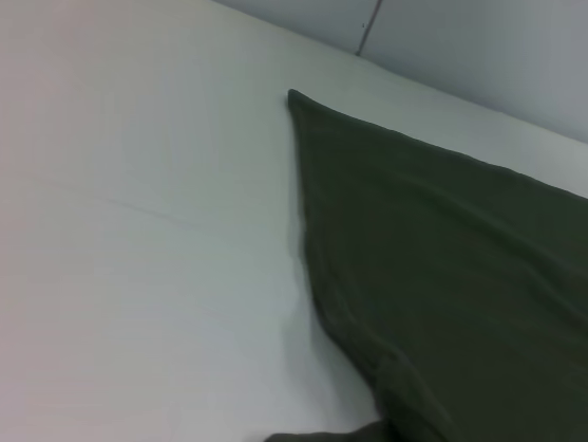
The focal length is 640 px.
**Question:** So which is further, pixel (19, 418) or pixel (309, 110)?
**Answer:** Pixel (309, 110), I'd say.

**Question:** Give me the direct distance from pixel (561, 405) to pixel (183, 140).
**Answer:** I get 0.289 meters.

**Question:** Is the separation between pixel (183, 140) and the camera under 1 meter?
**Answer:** Yes.

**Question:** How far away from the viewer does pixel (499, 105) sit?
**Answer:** Maybe 0.943 meters.

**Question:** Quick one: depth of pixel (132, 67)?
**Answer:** Maybe 0.541 meters.

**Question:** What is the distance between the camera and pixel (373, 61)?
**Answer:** Somewhere near 0.915 meters.

